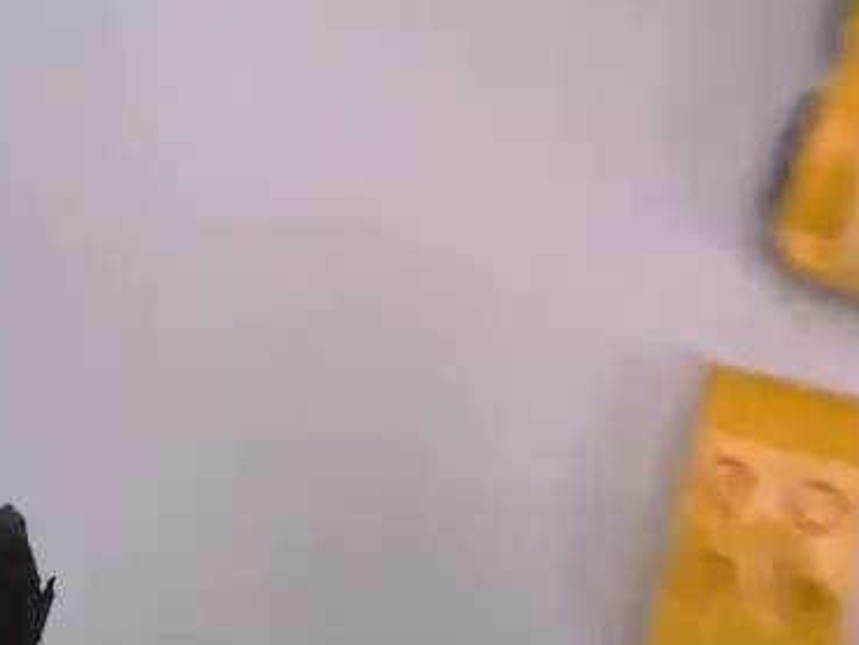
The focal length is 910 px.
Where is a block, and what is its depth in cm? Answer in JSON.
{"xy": [760, 578], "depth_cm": 15.6}
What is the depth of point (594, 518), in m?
0.185
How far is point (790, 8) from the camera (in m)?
0.213
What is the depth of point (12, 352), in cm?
22.2
